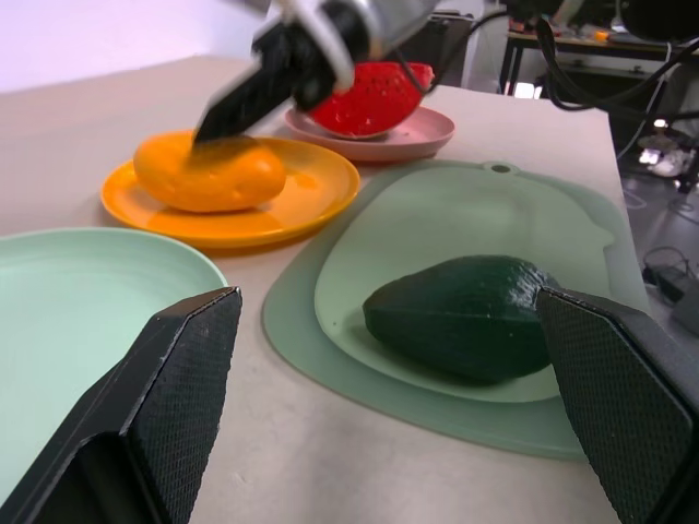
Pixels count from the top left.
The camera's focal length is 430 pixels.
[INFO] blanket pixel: Not in the image
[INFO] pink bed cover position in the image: No pink bed cover in view
[INFO] yellow mango position in the image: 211,173
[INFO] camera-to-red watermelon wedge distance: 46.1 cm
